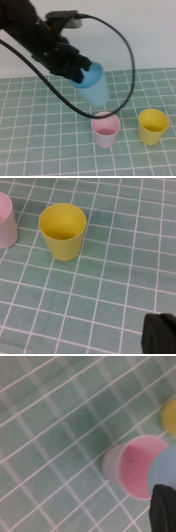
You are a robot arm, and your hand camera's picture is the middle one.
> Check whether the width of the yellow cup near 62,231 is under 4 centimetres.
no
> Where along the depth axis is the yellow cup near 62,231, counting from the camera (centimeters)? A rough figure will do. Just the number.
44
